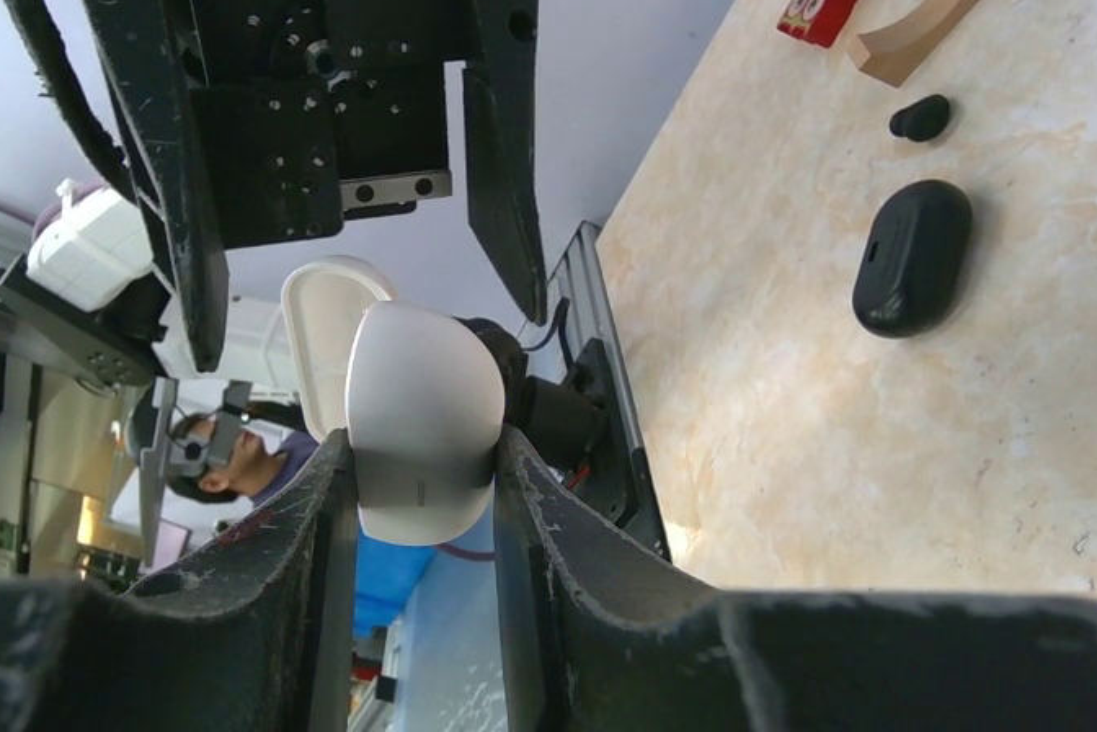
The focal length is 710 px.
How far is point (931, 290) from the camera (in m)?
0.273
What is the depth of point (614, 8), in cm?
65.7
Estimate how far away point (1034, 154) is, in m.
0.264
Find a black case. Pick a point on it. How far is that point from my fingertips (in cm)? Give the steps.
Where the fingertips would meet: at (432, 442), depth ≈ 14.9 cm
Black case: at (919, 237), depth ≈ 27.7 cm
Forward = object depth - fingertip depth = 27.7 - 14.9 = 12.8 cm
Right of the fingertips ≈ 19.0 cm
Down from the fingertips ≈ -6.3 cm
Distance = √(forward² + right² + down²) = √(12.8² + 19.0² + (-6.3)²) = 23.8 cm
